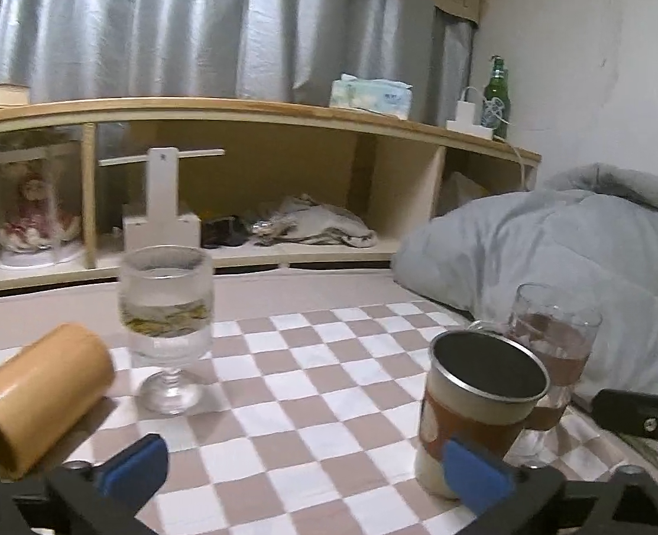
Question: What distance is pixel 336,247 from the camera at? Report lengths in cm.
Answer: 94

Question: Is pixel 509,124 farther from the camera than the wooden cup at 35,393?
Answer: yes

Question: The steel cup at 482,408 from the wooden cup at 35,393, distance? Report lengths in cm.
Answer: 29

Question: Quick one: depth of the steel cup at 482,408? Report lengths in cm.
Answer: 24

Question: Which is at a greater distance from the camera, pixel 302,326 or the checkered cloth at 307,378?
Answer: pixel 302,326

Question: What's the z-distance of pixel 544,240 from the camera? Report lengths in cm.
Answer: 68

Question: Work out whether pixel 369,25 or pixel 37,23 is the more distant one.
Answer: pixel 369,25

